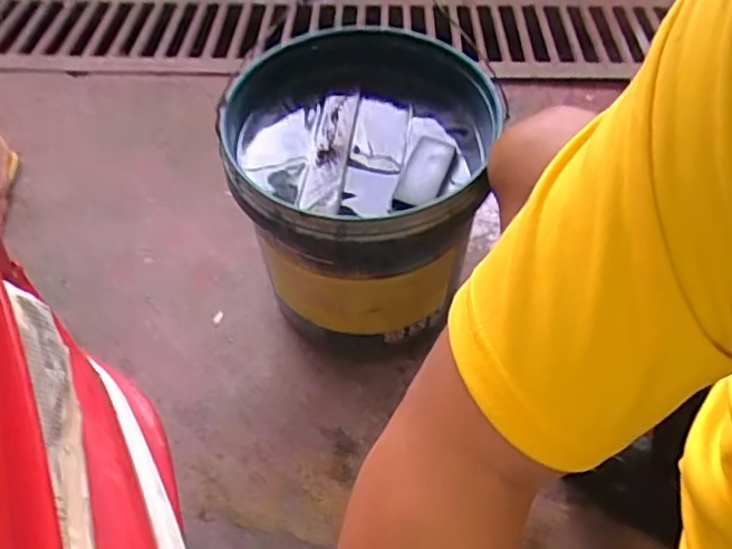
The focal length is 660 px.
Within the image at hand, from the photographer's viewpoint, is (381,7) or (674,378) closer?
(674,378)

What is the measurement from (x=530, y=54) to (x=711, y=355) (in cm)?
119.9

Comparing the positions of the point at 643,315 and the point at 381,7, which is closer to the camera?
the point at 643,315

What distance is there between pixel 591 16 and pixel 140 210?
109.2cm

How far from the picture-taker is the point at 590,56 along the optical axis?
1376 mm

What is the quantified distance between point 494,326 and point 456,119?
22.16 inches

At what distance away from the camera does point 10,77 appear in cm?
141.3

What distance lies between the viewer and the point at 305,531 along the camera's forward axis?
755 millimetres

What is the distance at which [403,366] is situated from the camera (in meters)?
0.898

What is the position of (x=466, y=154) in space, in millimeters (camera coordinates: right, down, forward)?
(118, -140, 768)

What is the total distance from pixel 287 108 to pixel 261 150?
0.066 metres

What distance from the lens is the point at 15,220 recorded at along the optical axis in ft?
3.565

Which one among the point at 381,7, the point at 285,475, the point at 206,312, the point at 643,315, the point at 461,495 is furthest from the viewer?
the point at 381,7

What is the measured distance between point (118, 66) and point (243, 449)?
3.026ft

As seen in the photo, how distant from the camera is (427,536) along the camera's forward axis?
0.302 metres

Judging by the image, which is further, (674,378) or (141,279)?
(141,279)

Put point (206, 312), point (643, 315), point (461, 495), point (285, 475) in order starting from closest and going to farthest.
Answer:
point (643, 315) → point (461, 495) → point (285, 475) → point (206, 312)

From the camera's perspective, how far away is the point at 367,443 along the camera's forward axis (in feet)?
2.742

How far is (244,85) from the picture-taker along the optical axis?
2.527ft

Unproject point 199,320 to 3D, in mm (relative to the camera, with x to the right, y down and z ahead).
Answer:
(-241, 67, 947)

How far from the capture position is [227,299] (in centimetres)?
96.4

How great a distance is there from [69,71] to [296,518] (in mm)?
1095

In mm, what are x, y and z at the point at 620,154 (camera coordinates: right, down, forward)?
(103, -48, 264)
